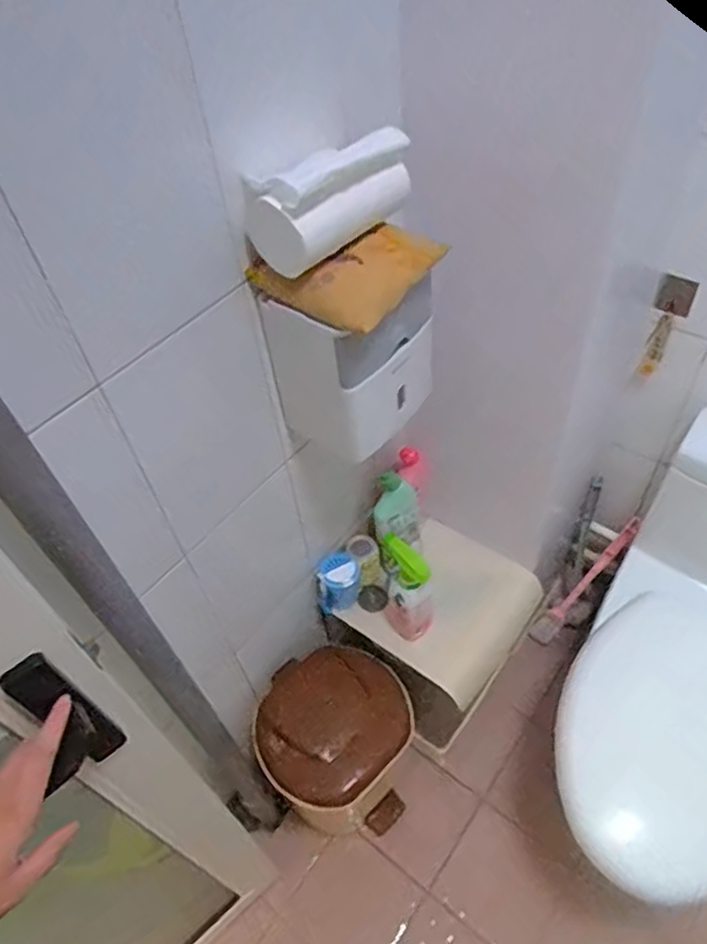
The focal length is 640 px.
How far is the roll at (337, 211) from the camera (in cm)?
71.9
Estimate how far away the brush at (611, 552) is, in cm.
147.0
